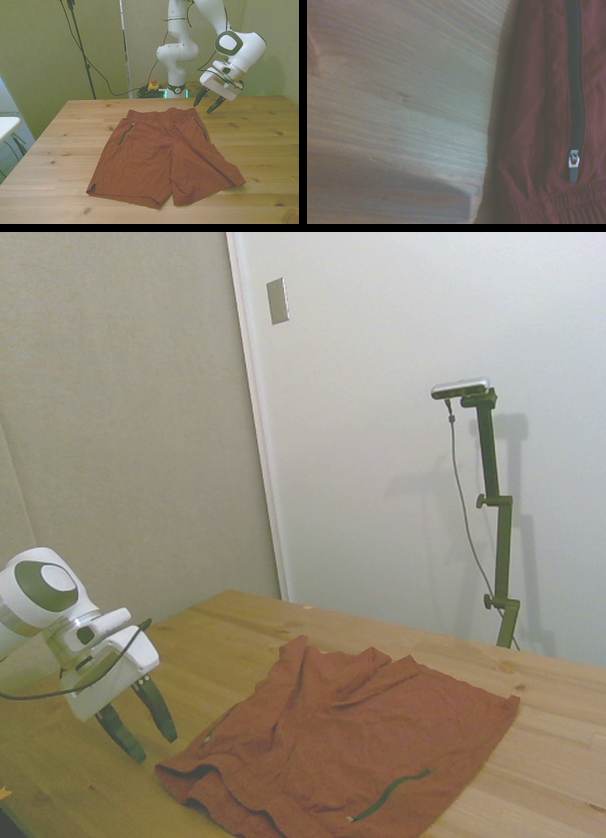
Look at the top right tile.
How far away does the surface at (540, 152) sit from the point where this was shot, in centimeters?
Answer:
about 17.9 centimeters
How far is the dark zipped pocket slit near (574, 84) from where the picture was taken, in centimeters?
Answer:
about 18.2 centimeters
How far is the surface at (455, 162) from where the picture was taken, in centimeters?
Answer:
about 16.6 centimeters
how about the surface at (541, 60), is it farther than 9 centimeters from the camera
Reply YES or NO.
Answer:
YES
